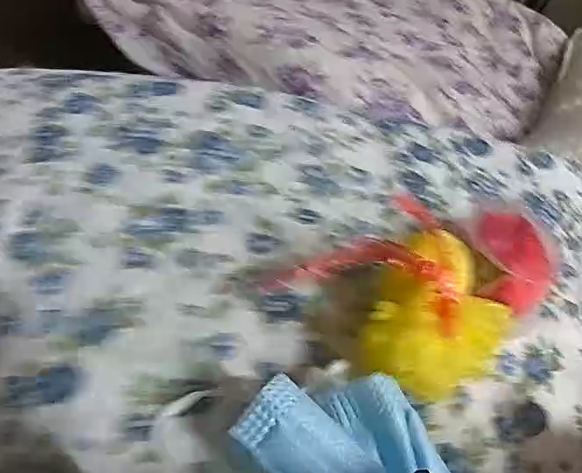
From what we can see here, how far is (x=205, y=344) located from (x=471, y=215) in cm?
14.0

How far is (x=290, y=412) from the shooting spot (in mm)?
123

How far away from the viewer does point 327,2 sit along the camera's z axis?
2.777ft

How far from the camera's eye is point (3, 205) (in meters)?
0.192

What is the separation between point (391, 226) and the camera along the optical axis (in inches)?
8.82

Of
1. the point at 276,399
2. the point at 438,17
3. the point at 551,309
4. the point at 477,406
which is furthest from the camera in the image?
the point at 438,17

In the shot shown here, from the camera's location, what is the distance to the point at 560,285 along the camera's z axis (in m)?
0.226

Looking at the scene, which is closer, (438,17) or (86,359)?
(86,359)

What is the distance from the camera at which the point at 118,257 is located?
186 mm

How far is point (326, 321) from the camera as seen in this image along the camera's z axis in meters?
0.185

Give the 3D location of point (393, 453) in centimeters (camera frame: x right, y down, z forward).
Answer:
(2.6, 5.2, 12.2)

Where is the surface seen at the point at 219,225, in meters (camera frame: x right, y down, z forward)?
(-0.027, -0.005, 0.205)

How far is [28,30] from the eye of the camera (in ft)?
4.048

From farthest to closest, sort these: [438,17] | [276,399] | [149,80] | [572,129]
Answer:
[438,17] → [572,129] → [149,80] → [276,399]

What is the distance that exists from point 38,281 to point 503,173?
227 mm

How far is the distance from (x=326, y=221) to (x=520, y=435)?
111 mm

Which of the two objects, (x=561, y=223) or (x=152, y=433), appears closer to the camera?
(x=152, y=433)

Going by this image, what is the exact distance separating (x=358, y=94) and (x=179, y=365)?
453 mm

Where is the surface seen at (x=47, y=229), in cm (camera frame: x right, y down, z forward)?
(-9.0, -0.5, 18.8)

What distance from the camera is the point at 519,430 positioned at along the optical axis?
0.562 ft

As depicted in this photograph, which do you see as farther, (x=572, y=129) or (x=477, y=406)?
(x=572, y=129)

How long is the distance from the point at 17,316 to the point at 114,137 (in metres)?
0.095

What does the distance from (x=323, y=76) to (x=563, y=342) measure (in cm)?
43.0
